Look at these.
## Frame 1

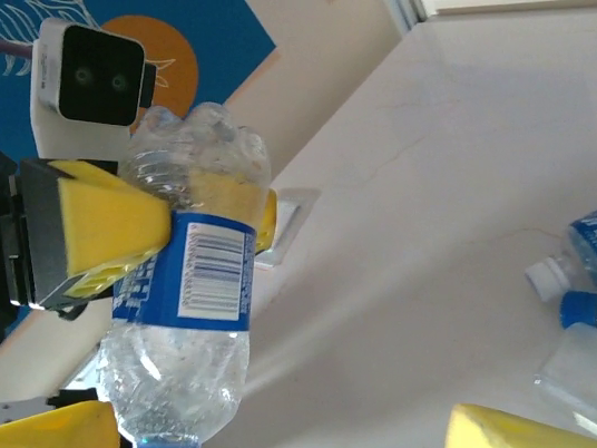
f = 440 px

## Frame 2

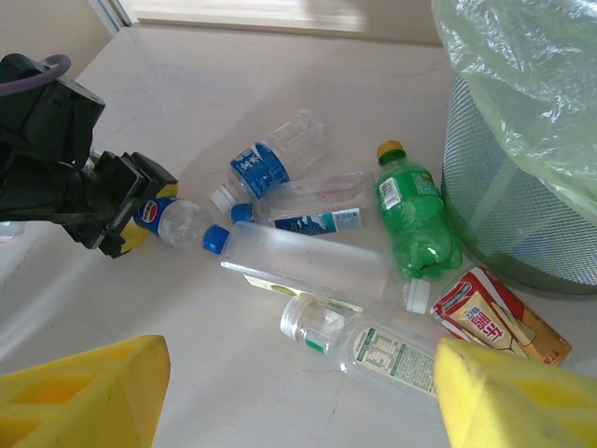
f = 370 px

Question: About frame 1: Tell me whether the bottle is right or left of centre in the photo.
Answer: left

